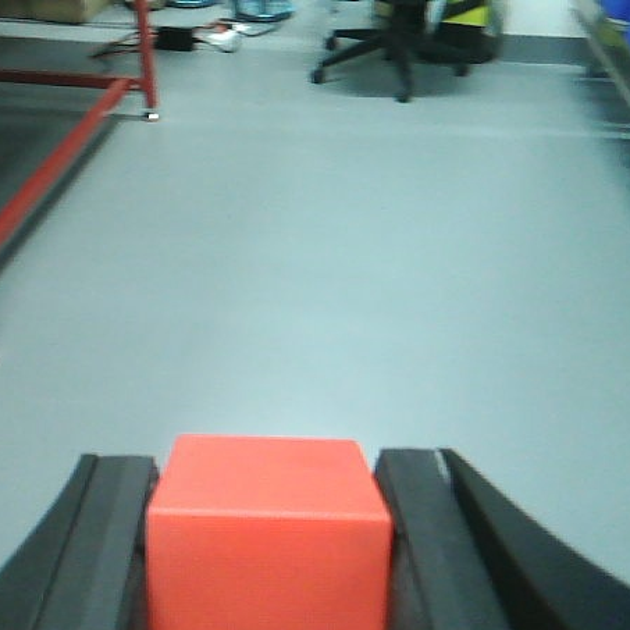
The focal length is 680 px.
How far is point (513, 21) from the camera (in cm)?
285.1
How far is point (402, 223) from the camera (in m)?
2.01
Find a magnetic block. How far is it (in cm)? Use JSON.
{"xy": [269, 558], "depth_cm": 9.7}
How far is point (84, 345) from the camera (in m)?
1.65
